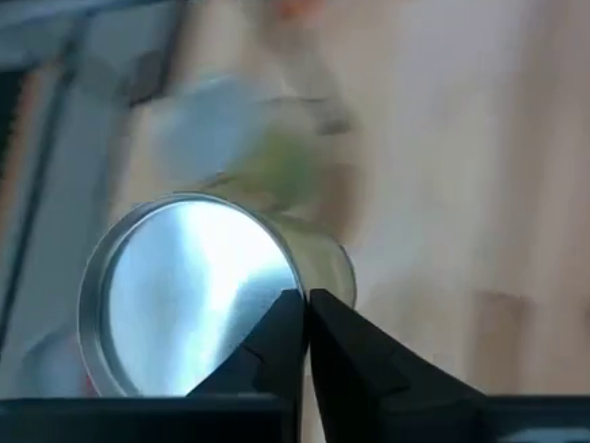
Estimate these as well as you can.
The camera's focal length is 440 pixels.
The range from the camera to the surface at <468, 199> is 324 mm.
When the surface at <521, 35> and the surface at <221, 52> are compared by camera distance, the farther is the surface at <221, 52>.
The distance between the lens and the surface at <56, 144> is 1760 mm.
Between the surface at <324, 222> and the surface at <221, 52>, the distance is 211 mm.
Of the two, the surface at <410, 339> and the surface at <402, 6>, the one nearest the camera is the surface at <410, 339>.
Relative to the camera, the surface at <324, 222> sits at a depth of 360 mm.
